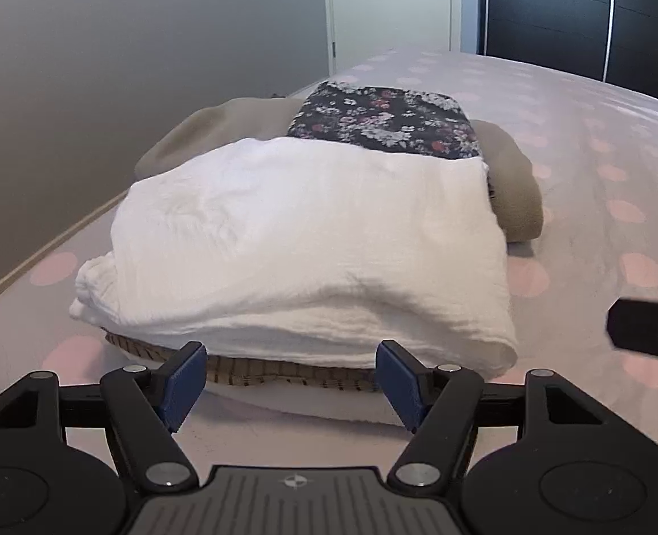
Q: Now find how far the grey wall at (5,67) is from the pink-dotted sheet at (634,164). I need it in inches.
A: Around 65.8in.
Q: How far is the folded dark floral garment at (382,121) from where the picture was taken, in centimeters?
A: Around 53.7cm.
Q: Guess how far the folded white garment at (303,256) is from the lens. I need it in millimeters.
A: Around 304mm.
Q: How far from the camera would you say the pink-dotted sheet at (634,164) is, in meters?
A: Around 0.694m.
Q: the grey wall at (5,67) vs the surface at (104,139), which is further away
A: The surface at (104,139).
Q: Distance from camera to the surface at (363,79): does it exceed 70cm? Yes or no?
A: Yes.
